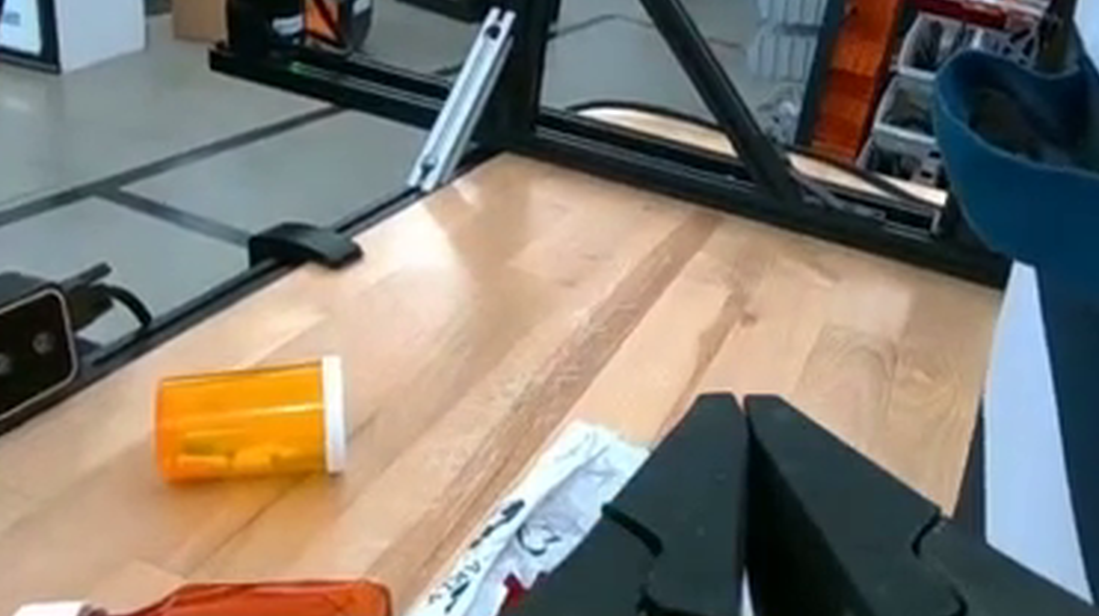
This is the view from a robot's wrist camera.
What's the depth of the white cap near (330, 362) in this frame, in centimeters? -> About 38.0 cm from the camera.
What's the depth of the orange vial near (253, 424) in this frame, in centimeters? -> About 36.3 cm from the camera.
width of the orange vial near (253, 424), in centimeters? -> Somewhere near 3.9 cm.
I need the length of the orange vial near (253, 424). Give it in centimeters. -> 6.6 cm end to end.
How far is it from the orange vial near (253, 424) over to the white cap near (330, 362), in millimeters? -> About 36 mm.
